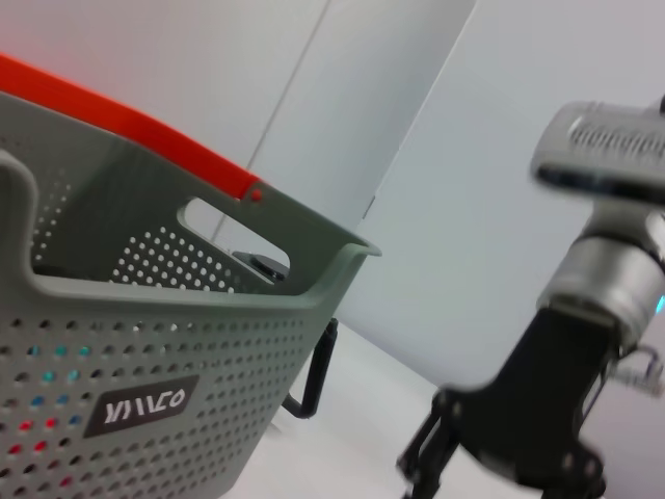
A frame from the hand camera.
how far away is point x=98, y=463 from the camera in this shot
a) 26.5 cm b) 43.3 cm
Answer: a)
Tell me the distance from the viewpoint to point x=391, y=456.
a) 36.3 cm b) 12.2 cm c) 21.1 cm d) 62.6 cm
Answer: d)
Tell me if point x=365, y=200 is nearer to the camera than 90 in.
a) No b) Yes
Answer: b)
